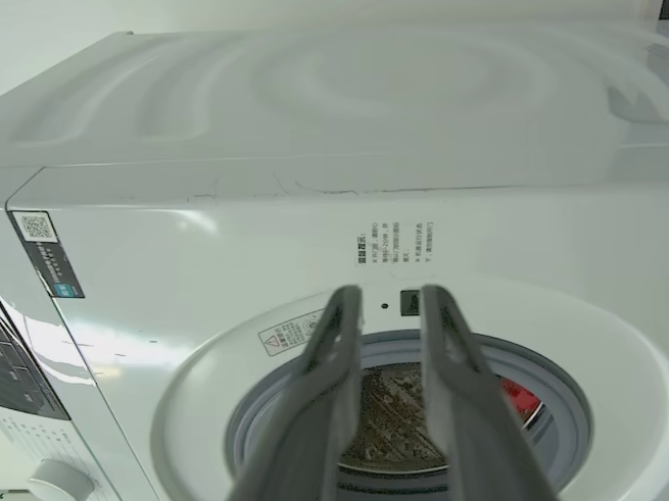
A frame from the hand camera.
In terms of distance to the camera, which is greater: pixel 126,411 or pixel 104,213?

Pixel 126,411.

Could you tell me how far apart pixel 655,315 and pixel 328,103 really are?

About 304 millimeters.

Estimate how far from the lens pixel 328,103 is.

About 432 millimeters.

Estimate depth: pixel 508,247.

About 310 millimeters.

